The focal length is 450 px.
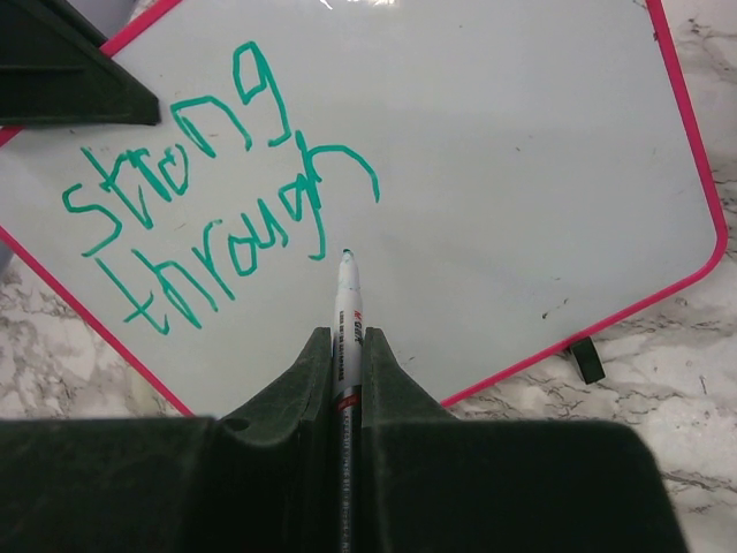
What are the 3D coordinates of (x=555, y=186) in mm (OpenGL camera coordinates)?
(107, 54, -261)

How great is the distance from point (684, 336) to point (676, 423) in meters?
0.05

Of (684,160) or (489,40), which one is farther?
(684,160)

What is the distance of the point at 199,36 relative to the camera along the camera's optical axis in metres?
0.21

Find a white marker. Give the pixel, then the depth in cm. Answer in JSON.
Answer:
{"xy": [346, 302], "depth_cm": 15.0}

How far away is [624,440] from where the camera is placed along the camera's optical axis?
0.04 meters

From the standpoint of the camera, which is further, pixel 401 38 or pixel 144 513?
pixel 401 38

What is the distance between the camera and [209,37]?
0.21 metres

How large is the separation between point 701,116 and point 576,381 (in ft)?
0.68

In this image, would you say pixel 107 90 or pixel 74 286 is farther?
pixel 74 286

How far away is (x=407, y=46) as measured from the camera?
0.737ft

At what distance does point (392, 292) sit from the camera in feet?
0.92

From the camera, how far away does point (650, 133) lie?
0.25 m

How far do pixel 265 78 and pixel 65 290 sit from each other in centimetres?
17.7

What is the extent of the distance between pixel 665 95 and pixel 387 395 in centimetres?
25.0

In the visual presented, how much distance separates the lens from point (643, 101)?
24.5 cm

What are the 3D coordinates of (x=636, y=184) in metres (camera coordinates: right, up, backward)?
(0.155, 0.055, -0.262)

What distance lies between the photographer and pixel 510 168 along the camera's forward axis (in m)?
0.26
